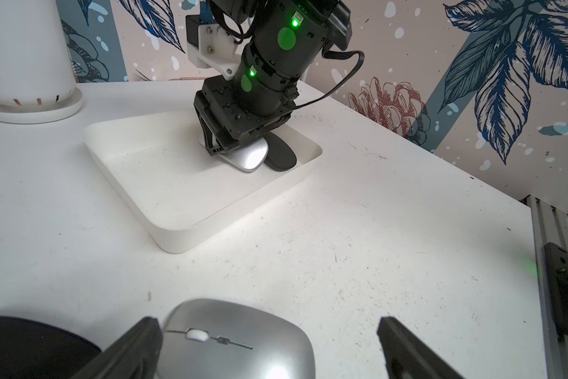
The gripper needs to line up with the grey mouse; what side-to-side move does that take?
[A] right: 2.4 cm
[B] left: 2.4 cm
[B] left: 2.4 cm
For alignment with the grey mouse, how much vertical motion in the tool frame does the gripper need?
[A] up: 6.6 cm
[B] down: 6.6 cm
[B] down: 6.6 cm
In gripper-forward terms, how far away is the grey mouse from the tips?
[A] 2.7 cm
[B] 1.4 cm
[A] 2.7 cm
